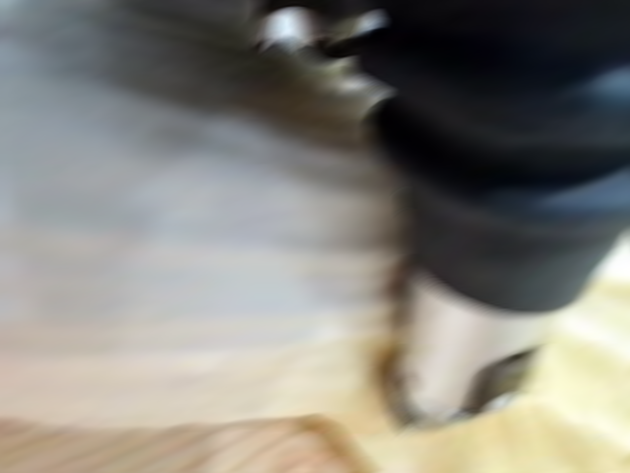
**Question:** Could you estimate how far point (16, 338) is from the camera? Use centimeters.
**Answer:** 6.9 cm

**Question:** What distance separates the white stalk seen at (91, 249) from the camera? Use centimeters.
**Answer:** 6.8 cm

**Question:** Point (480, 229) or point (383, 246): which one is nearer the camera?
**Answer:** point (480, 229)

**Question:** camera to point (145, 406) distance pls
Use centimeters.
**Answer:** 8.4 cm

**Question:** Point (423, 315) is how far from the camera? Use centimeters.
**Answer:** 8.1 cm

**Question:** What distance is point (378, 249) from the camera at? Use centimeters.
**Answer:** 8.5 cm

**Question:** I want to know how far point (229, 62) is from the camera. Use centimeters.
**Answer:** 8.4 cm

